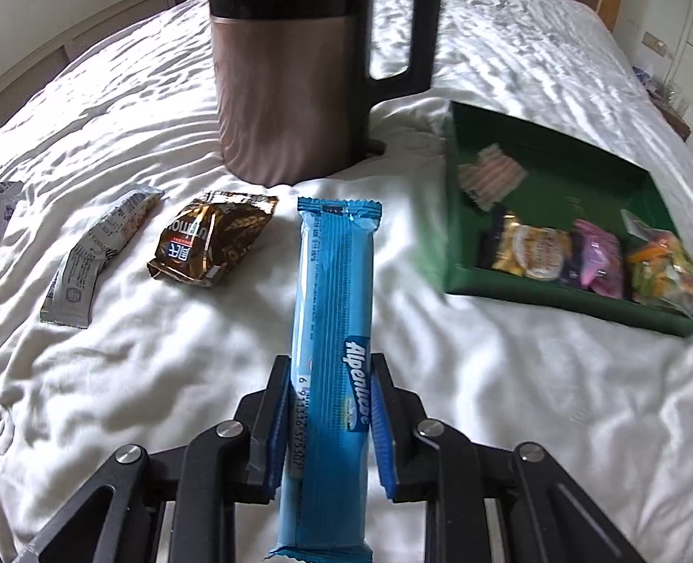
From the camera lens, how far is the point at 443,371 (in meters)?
0.199

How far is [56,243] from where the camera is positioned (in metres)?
0.244

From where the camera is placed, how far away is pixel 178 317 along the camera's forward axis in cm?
20.8

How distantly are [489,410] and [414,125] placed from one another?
299 mm

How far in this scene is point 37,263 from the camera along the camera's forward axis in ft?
0.762

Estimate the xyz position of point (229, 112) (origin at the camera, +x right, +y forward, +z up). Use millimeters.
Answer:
(-102, 262, 150)

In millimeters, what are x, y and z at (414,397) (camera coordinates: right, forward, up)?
(21, 96, -34)

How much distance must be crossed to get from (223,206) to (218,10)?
0.158 meters

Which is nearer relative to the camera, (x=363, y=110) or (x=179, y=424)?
(x=179, y=424)

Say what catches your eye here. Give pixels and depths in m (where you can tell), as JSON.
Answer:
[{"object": "kettle", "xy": [295, 74], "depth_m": 0.219}, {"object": "grey sachet", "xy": [99, 255], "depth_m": 0.226}, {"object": "green tray", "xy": [466, 217]}, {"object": "long blue wafer bar", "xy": [331, 344], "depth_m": 0.108}, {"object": "brown packet", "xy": [210, 244], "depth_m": 0.207}]

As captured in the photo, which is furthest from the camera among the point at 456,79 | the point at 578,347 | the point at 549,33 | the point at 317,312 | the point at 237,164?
the point at 549,33

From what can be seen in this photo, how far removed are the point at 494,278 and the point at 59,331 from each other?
326mm

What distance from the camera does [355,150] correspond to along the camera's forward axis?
309 mm

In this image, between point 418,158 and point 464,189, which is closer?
point 464,189

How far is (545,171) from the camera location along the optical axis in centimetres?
31.0

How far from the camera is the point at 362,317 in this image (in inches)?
4.50

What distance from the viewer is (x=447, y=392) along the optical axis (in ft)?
0.629

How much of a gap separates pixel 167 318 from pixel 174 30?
0.815 m
